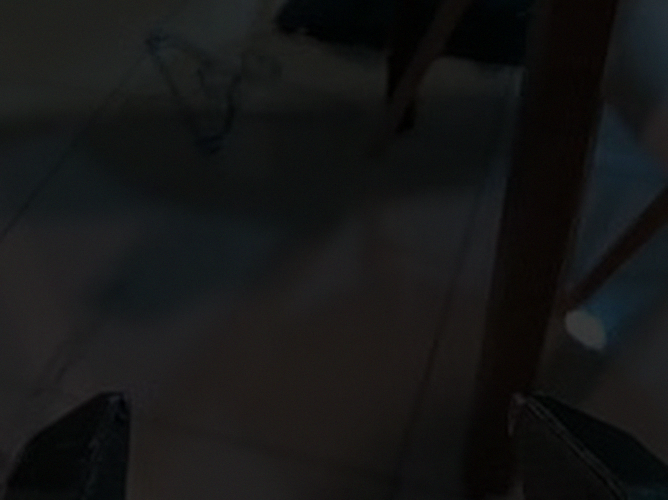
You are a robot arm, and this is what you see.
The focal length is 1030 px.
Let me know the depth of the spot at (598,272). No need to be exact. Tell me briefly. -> Looking through the camera, the spot at (598,272) is about 43 inches away.
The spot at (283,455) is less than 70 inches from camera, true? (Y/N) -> Y
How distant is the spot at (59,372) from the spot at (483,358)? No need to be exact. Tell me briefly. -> The straight-line distance between the spot at (483,358) and the spot at (59,372) is 19 inches.
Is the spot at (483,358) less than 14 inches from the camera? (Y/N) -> N
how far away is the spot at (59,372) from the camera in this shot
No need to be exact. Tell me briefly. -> Seen from the camera, the spot at (59,372) lies at a depth of 43 inches.
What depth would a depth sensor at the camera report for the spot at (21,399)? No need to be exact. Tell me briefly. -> In this image, the depth of the spot at (21,399) is roughly 41 inches.
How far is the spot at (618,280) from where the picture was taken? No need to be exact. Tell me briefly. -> Seen from the camera, the spot at (618,280) lies at a depth of 47 inches.
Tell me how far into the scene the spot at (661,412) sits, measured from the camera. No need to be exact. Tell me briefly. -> The spot at (661,412) sits 41 inches from the camera.
